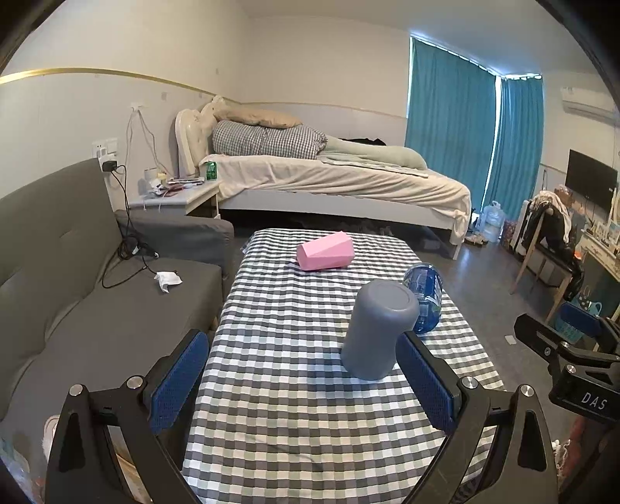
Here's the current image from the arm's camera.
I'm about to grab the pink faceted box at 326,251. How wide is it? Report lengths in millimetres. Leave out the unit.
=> 59
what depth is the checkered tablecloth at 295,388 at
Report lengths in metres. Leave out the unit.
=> 0.237
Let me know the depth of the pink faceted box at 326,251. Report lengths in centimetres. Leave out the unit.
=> 42.7
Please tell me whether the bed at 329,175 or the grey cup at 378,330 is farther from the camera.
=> bed
